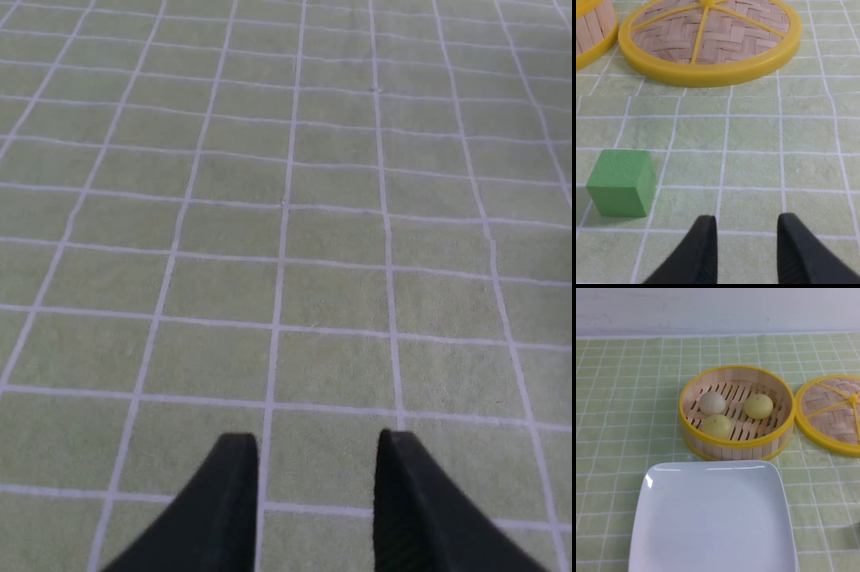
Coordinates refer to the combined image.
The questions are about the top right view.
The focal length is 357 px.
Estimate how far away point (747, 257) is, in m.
0.23
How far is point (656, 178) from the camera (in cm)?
28.4
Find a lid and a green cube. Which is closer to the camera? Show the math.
Lid: pixel (708, 43), depth ~ 38.7 cm
Green cube: pixel (623, 181), depth ~ 23.8 cm
Depths: 23.8 < 38.7
Answer: green cube
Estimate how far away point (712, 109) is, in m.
0.34
